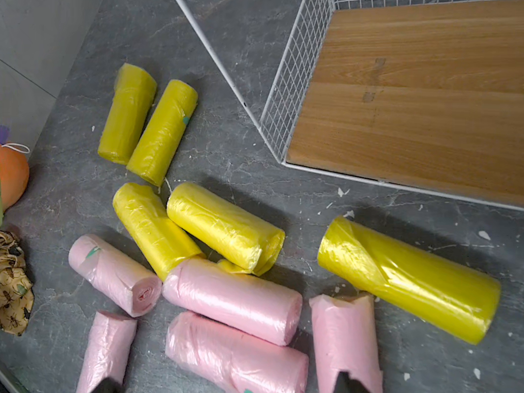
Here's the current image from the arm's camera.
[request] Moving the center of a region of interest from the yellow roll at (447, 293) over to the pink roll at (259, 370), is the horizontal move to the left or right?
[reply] left
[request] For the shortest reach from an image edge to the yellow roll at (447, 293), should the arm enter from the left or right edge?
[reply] right
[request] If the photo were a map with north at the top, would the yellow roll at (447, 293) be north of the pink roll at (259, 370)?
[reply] yes
